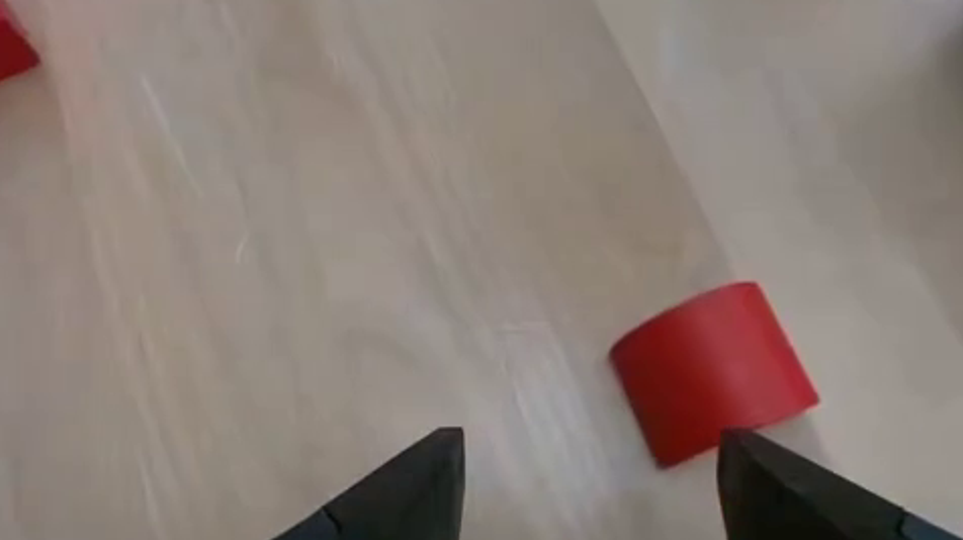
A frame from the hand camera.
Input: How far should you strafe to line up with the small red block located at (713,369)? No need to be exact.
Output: 1 inch right.
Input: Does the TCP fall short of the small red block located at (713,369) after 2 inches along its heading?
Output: No.
